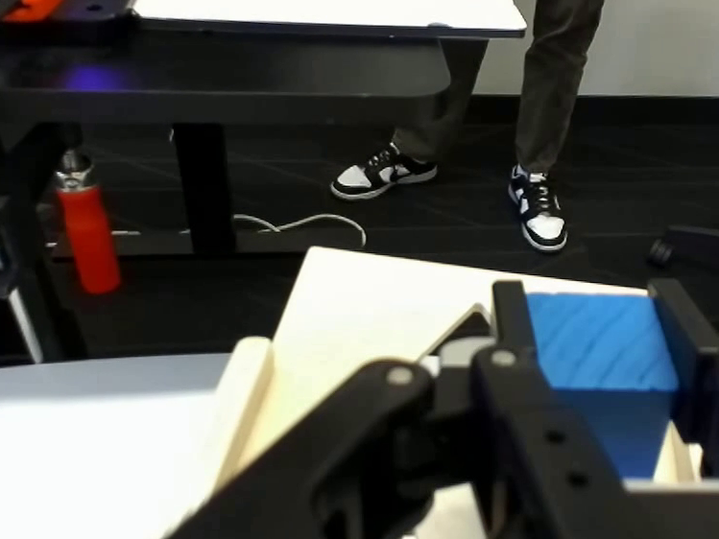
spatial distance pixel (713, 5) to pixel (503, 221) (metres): 0.9
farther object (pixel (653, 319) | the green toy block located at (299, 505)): Not visible.
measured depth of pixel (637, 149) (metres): 2.0
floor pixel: (641, 169)
